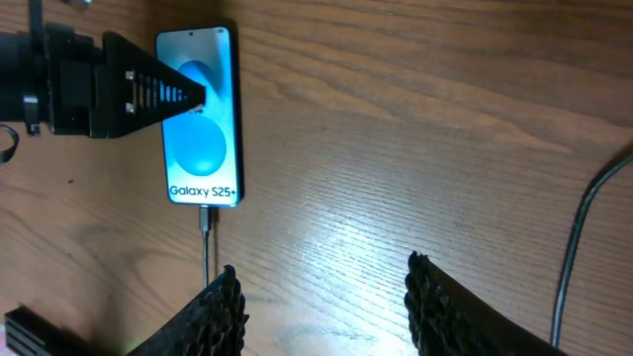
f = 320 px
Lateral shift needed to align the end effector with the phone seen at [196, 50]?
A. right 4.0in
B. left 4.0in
B
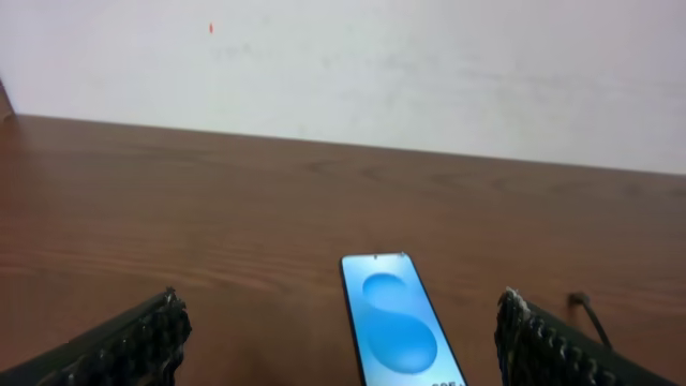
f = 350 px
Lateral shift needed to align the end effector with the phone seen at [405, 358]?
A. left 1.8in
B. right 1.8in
B
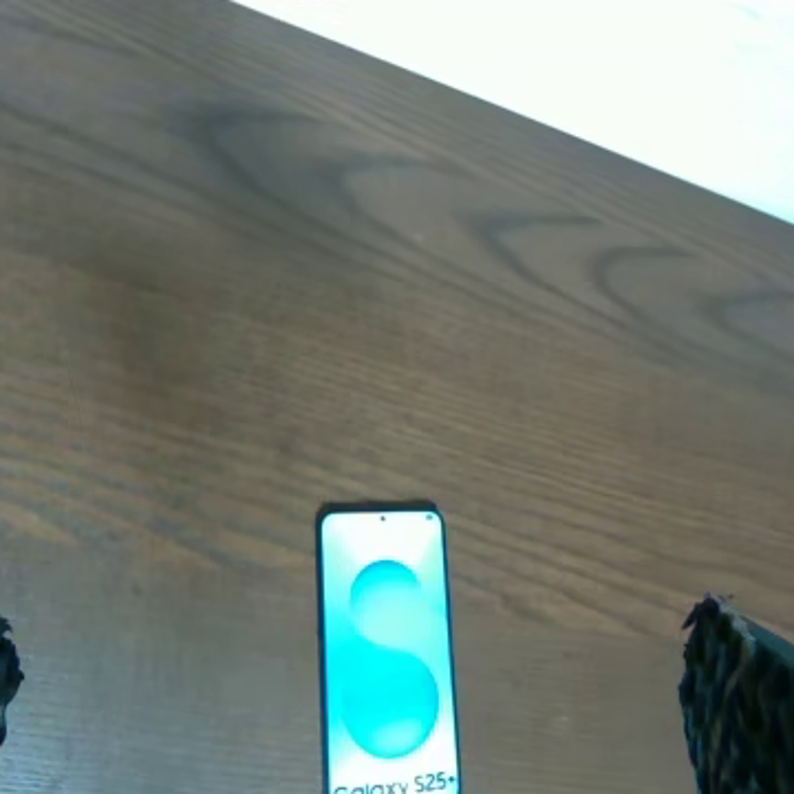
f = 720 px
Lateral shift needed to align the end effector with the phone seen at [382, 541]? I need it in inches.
right 0.6in
